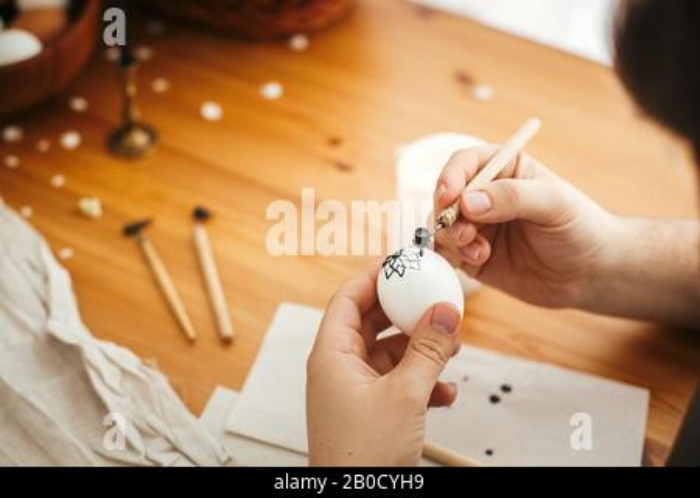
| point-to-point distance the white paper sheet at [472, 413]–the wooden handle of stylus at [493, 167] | 14.8 centimetres |
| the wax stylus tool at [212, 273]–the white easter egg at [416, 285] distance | 19.2 centimetres |
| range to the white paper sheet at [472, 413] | 77.1 centimetres |
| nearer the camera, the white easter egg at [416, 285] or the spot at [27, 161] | The white easter egg at [416, 285] |
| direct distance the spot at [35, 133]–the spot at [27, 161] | 3.1 centimetres |
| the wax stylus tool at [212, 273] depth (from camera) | 82.9 centimetres |
